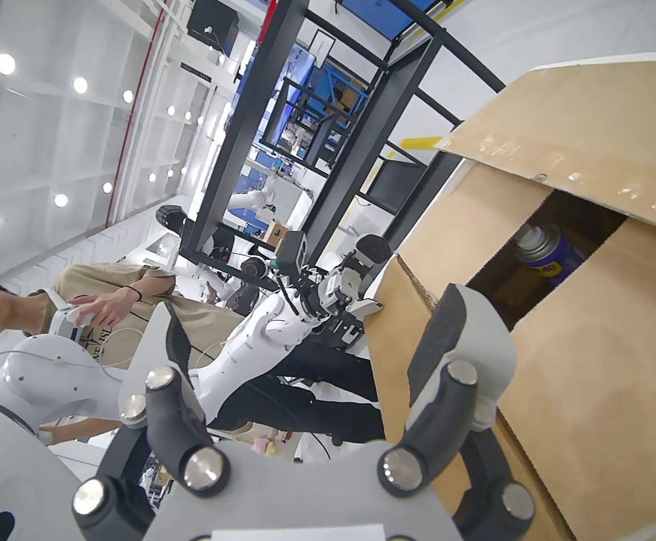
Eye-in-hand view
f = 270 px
**Question:** How far away does point (x=404, y=303) sit from the point where this was shot?
**Answer:** 304 mm

**Question:** How far away does the cardboard box at (x=578, y=343) sit from the point where this was shot?
**Answer:** 146 mm

**Question:** How far away does the spray can at (x=546, y=247) sit from the point where this was shot?
**Answer:** 243 mm

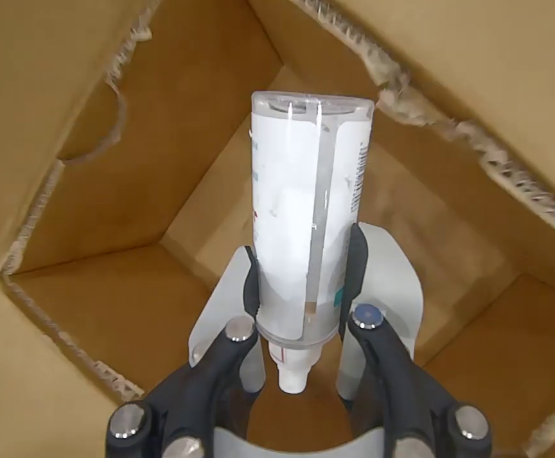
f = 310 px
**Question:** How far away does the white bottle at (x=297, y=173) sit from the point where this was shot?
**Answer:** 89 mm

**Question:** How far away does point (x=367, y=329) sit from the point where this was shot?
**Answer:** 79 mm

**Question:** How far away does point (x=126, y=218) sit from the point where this was shot?
**Answer:** 262 mm

